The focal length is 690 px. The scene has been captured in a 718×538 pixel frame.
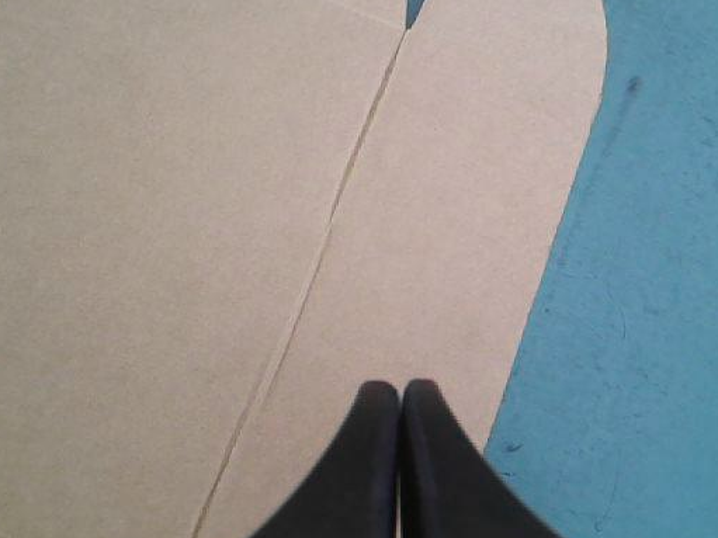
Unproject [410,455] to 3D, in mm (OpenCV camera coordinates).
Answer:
(7, 26, 96)

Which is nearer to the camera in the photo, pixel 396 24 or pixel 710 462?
pixel 710 462

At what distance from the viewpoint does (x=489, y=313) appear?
12.23 inches

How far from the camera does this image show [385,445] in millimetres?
96

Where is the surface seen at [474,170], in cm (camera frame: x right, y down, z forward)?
(5.5, -4.7, 32.6)

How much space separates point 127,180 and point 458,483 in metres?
0.271

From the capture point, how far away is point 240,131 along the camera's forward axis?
1.074ft

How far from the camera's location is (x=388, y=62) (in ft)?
1.108

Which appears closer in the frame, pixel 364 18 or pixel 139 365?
pixel 139 365

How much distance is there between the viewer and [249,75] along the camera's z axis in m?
0.334

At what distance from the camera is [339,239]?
31.7 centimetres

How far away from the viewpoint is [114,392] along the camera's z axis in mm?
300

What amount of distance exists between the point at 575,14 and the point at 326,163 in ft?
0.488

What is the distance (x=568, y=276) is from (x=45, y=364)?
23.1 centimetres

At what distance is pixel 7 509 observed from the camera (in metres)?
0.290

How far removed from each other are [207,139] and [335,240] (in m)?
0.077
